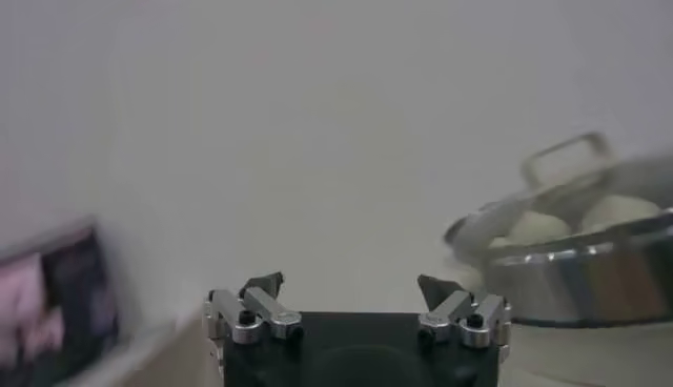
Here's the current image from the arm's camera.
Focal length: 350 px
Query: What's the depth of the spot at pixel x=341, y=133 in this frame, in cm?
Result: 62.1 cm
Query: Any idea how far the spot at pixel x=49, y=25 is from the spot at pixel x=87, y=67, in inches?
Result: 4.1 in
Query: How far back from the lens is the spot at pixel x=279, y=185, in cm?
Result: 65.2 cm
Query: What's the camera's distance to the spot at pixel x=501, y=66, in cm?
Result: 56.9 cm
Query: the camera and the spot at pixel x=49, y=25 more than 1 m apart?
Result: nope
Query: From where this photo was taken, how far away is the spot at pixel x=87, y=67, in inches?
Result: 26.3 in
